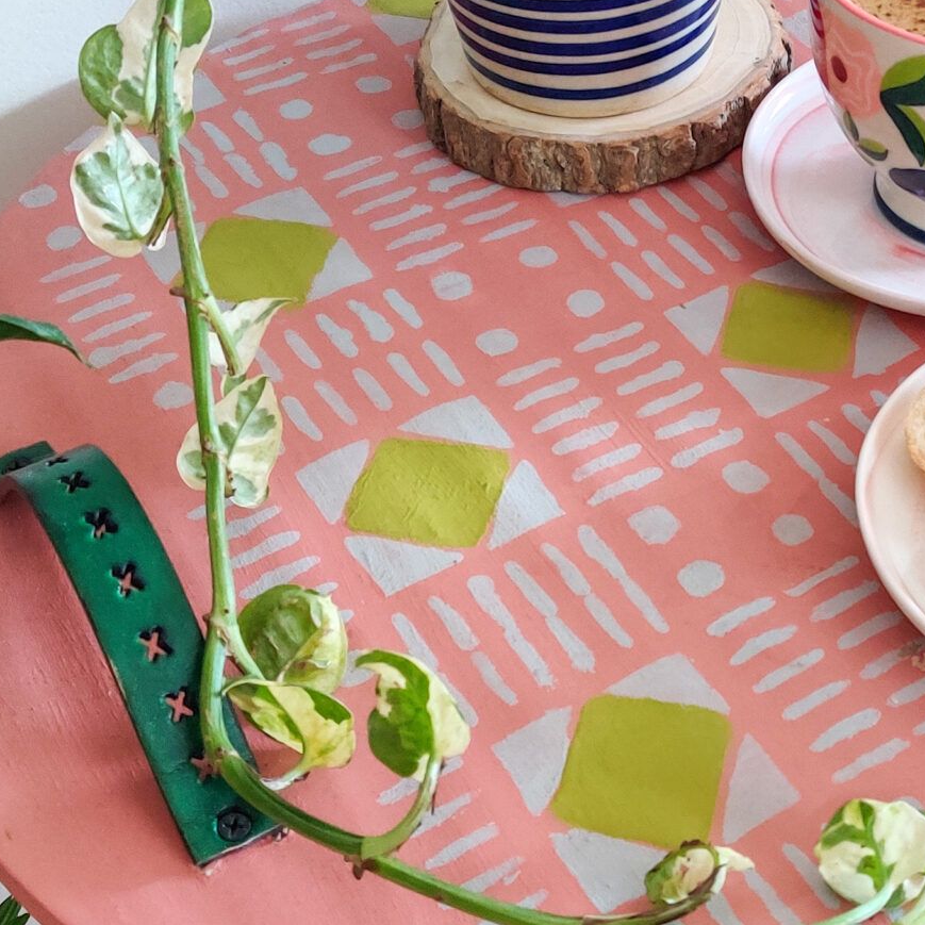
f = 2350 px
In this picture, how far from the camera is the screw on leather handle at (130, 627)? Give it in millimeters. 508 millimeters
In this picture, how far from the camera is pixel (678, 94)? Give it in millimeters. 656 millimeters
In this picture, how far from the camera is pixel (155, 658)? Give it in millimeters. 506 millimeters
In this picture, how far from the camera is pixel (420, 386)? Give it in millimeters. 590 millimeters
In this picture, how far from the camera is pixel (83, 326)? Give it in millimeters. 600 millimeters
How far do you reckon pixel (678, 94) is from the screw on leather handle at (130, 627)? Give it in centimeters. 23.0 centimeters
